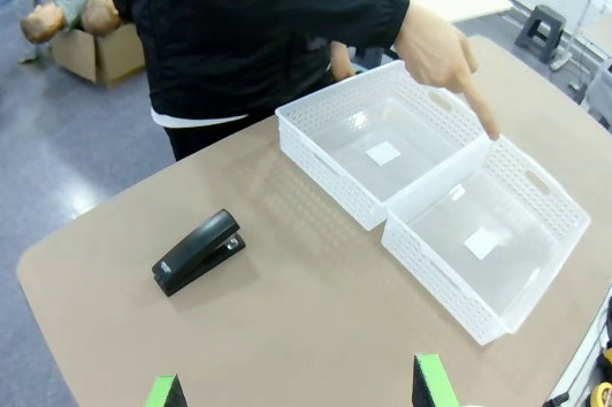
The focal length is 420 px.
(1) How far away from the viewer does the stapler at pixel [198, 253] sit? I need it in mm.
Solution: 474
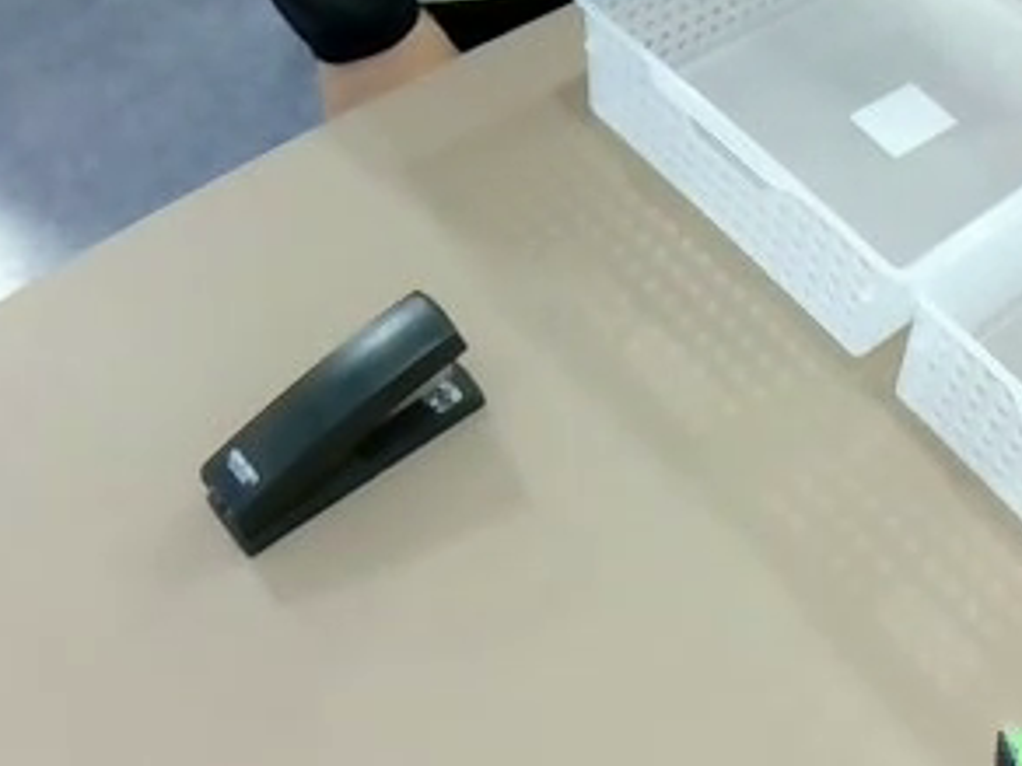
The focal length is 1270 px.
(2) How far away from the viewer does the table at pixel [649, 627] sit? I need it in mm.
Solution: 487
